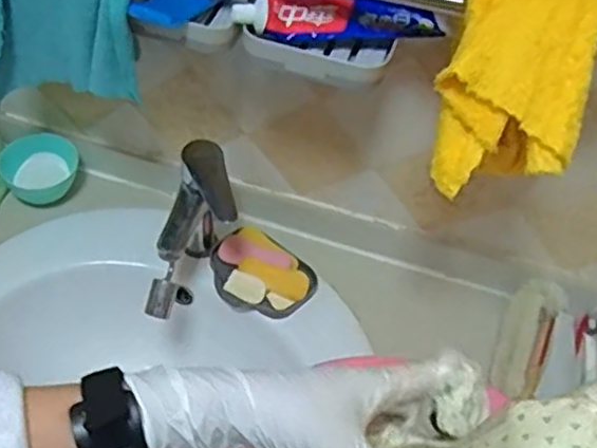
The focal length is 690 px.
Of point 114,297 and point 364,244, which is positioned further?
point 364,244

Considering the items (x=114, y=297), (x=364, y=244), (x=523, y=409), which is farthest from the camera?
(x=364, y=244)

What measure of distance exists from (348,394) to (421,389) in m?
0.048

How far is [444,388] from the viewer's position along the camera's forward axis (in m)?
0.414

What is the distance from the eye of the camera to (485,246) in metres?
0.830

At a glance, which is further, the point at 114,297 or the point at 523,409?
the point at 114,297

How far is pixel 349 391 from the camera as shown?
38.4 centimetres

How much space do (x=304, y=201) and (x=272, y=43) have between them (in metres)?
0.291

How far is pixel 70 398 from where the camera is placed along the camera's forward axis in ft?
1.127

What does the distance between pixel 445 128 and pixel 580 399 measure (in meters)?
0.259

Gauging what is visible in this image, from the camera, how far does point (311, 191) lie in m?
0.847

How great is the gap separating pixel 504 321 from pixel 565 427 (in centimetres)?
50.5

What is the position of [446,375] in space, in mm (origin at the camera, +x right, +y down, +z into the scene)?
(80, 86, 412)

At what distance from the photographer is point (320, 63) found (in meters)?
0.598

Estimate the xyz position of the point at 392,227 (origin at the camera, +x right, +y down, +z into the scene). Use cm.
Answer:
(10.3, 0.5, 84.3)

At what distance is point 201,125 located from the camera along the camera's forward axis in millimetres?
829

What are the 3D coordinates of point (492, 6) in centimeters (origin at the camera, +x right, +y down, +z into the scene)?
(12.9, -15.0, 51.7)

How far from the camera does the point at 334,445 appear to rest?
365 millimetres

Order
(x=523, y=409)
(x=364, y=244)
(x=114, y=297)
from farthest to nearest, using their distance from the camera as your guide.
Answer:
1. (x=364, y=244)
2. (x=114, y=297)
3. (x=523, y=409)

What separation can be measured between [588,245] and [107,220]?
53.0 centimetres

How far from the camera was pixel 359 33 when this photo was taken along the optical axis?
609mm

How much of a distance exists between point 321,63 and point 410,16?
8.7 centimetres
